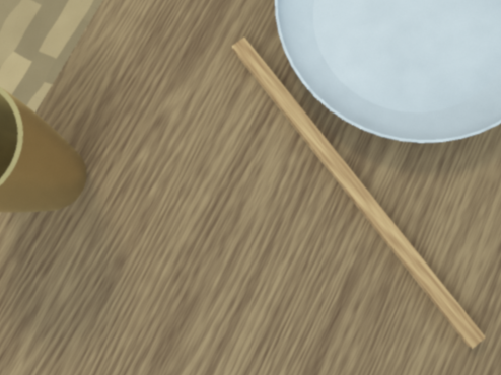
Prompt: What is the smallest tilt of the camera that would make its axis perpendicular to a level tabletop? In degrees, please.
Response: 10

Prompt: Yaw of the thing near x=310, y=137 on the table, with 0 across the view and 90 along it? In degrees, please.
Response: 53

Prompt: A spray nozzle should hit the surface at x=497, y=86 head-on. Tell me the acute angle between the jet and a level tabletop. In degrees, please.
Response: 64

